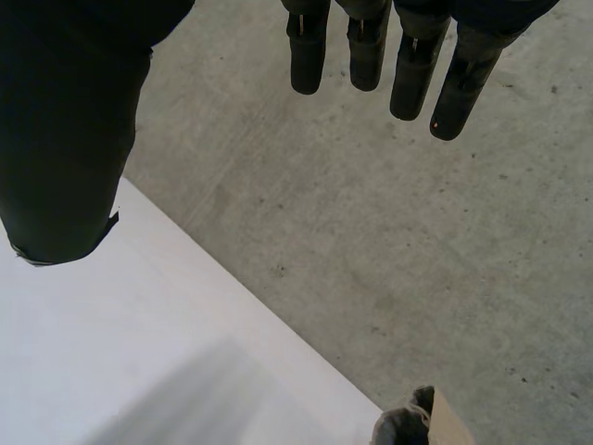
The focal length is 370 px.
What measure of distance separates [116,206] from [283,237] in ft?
0.99

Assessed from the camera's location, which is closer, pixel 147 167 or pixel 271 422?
pixel 271 422

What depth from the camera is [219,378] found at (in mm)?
441

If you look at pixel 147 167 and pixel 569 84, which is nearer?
pixel 569 84

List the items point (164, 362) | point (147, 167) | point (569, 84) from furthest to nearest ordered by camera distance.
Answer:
point (147, 167) > point (569, 84) > point (164, 362)

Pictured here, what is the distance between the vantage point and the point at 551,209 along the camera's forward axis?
22.75 inches

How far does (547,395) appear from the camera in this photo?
591 millimetres

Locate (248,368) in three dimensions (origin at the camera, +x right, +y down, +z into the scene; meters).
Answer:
(-0.061, 0.203, 0.497)

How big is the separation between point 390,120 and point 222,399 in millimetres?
501

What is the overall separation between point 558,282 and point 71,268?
706mm

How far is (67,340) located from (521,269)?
2.099 feet

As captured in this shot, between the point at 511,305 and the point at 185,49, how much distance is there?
0.76 metres

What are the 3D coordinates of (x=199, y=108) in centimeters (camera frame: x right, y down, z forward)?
(-18.5, -21.9, 72.1)

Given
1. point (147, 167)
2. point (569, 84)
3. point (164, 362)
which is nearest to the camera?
point (164, 362)

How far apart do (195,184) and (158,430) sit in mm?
485

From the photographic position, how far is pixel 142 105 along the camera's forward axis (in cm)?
75.4

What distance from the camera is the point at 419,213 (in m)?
0.63

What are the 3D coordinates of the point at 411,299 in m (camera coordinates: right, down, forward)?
(0.208, 0.141, 0.639)

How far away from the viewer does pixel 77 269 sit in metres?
0.44

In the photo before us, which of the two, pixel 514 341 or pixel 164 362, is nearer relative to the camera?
pixel 164 362

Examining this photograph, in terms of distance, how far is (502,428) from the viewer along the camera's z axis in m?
0.61

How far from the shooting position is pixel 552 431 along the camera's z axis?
0.59 metres

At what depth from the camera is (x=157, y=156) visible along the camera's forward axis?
2.464 ft
